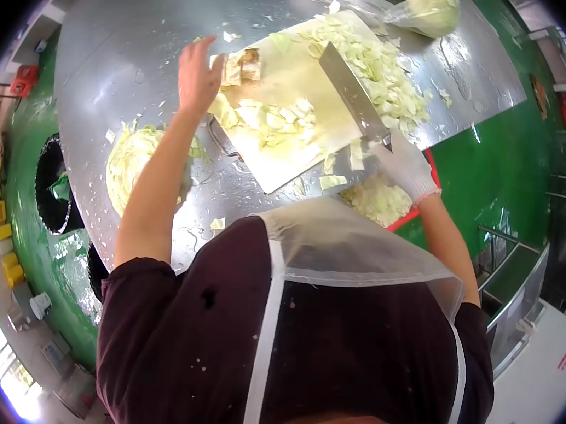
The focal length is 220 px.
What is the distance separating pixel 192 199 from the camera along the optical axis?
451 mm

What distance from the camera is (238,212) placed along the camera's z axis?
45.4 centimetres

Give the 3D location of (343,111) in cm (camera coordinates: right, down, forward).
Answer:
(12.2, -20.9, 40.2)

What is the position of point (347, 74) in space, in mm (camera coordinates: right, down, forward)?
(114, -252, 325)

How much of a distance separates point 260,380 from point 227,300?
0.230 ft

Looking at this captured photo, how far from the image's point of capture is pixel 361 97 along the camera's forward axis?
335 millimetres

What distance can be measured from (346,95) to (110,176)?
1.814ft

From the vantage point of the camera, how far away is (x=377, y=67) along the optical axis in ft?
1.188

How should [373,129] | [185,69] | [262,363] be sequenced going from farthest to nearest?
[373,129] > [185,69] > [262,363]

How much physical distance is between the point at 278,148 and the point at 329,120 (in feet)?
0.394

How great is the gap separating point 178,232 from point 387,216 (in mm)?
917

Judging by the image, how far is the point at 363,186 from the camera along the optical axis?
3.140 feet

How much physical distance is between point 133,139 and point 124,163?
60 millimetres

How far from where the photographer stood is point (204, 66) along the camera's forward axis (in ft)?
0.834

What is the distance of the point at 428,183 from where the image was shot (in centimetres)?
28.1

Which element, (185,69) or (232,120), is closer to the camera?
(185,69)

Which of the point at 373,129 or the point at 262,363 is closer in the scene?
the point at 262,363

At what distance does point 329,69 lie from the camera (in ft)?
1.205

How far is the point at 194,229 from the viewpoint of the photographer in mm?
460

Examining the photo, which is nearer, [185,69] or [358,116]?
[185,69]

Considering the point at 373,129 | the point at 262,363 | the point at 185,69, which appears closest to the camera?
the point at 262,363

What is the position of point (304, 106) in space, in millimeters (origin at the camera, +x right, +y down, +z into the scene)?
(40, -207, 389)

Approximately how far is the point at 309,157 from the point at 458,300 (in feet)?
1.165
